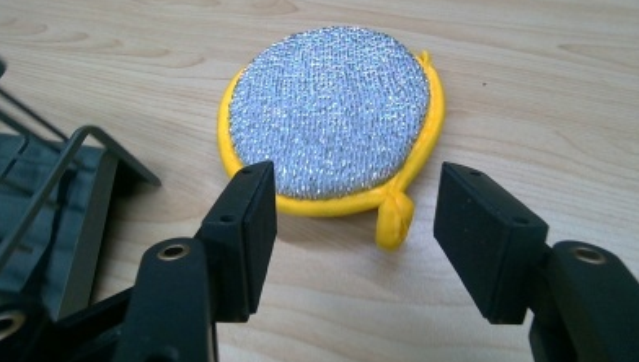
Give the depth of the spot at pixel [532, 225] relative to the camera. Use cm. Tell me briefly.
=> Looks like 7.0 centimeters.
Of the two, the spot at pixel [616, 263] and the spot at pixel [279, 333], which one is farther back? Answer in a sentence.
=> The spot at pixel [279, 333] sits farther back.
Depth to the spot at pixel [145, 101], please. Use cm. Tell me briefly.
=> 24.0 centimeters from the camera.
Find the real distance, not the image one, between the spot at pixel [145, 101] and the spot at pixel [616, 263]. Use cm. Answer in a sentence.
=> That's roughly 25.6 centimeters.
